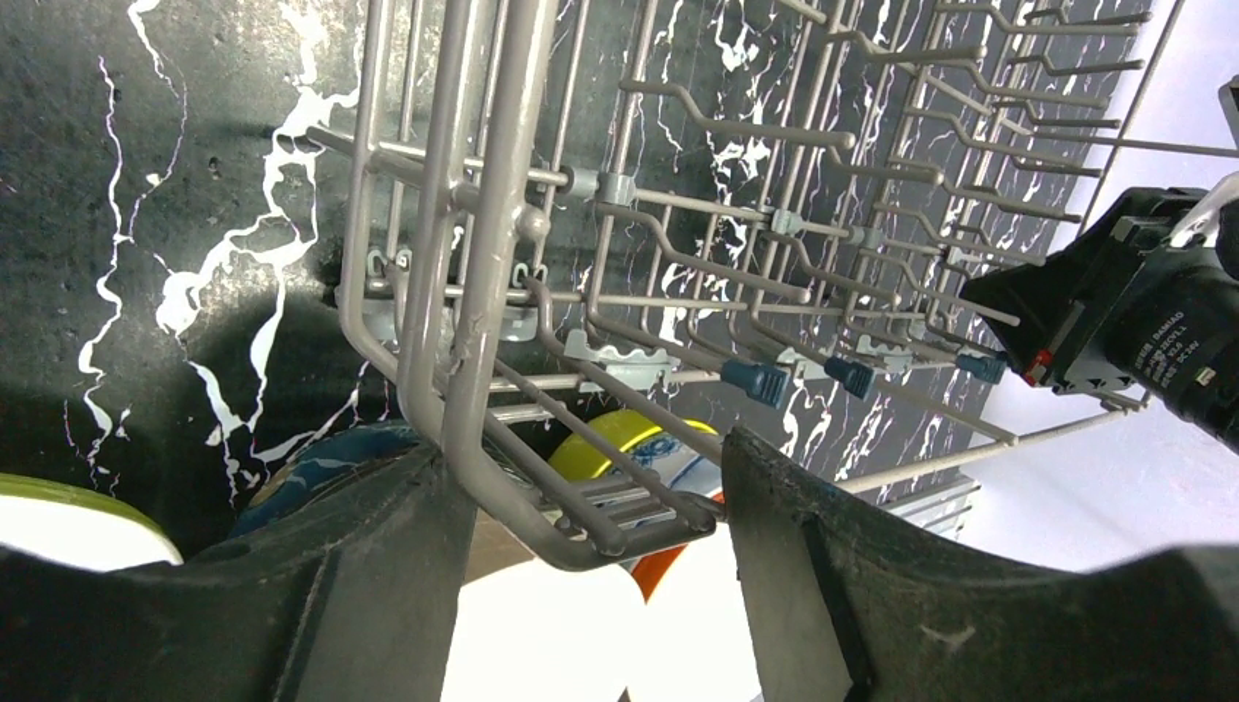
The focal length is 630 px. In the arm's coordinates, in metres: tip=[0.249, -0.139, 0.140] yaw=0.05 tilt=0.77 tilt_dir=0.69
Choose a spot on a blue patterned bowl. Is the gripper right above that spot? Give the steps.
Blue patterned bowl: pixel (328, 454)
Spot straight below the gripper: (598, 432)
Gap right in the picture ≈ -0.044 m
Gap up in the picture ≈ -0.035 m
Picture right, in the arm's axes = (cos(yaw), sin(yaw)) = (cos(0.05), sin(0.05)) = (0.999, 0.050)
Picture up, in the arm's axes = (-sin(yaw), cos(yaw)) = (-0.050, 0.999)
Move = gap right × picture right + gap up × picture up = -0.044 × (0.999, 0.050) + (-0.035) × (-0.050, 0.999) = (-0.042, -0.037) m
Target = tip + move = (0.249, -0.139) + (-0.042, -0.037) = (0.207, -0.176) m
Distance to move = √((-0.042)² + (-0.037)²) = 0.056 m
Lined up (within 0.02 m)? 0.056 ≥ 0.02, so no
